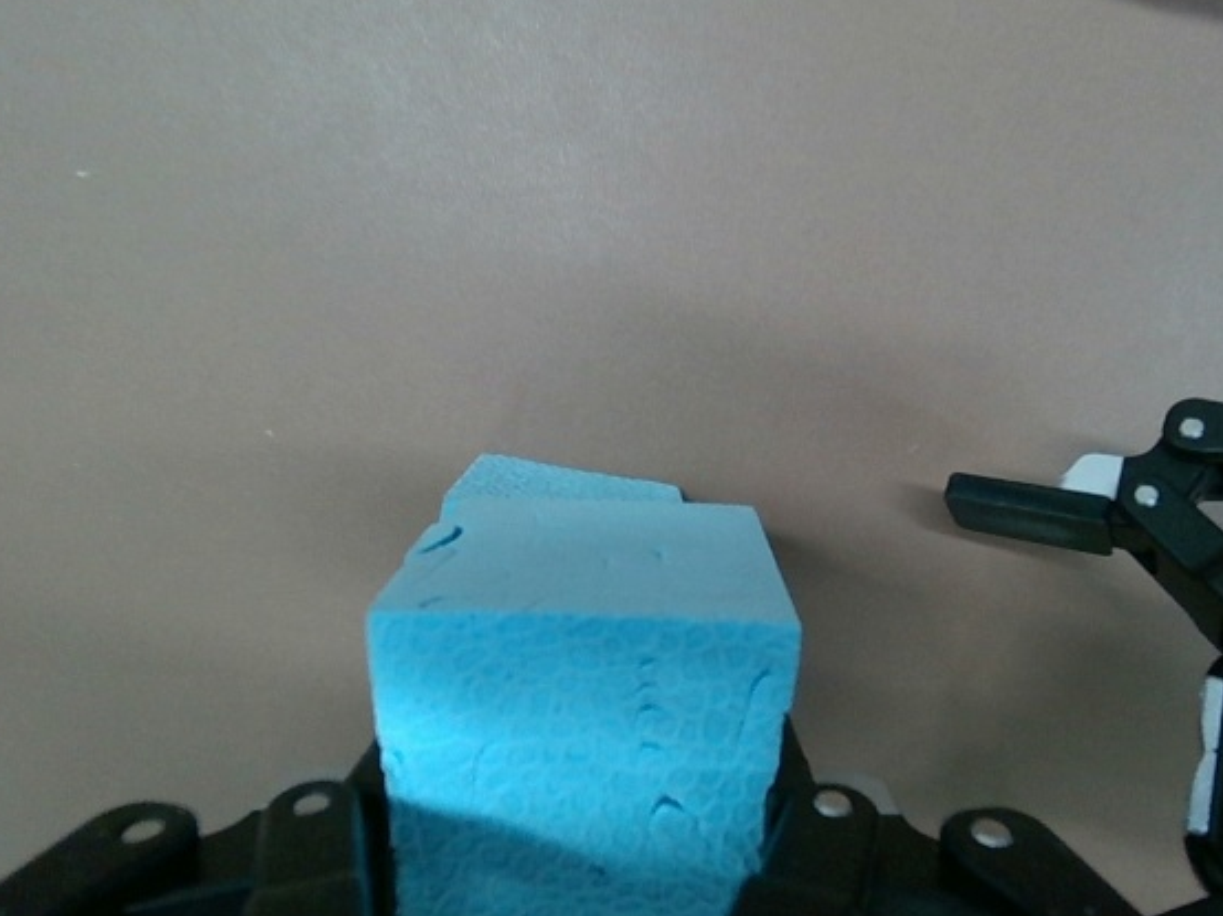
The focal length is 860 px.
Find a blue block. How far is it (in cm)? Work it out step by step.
Location: (586, 658)
Opposite edges: (376, 709), (787, 709)
Size in the image = 787 - 376 = 411 px
Actual size ≈ 6.2 cm
Distance from the camera = focal length * actual size / size in the image = 860 * 6.2 / 411 = 13.0 cm
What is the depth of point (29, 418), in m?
0.243
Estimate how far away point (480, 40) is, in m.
0.236
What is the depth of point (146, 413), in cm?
24.4
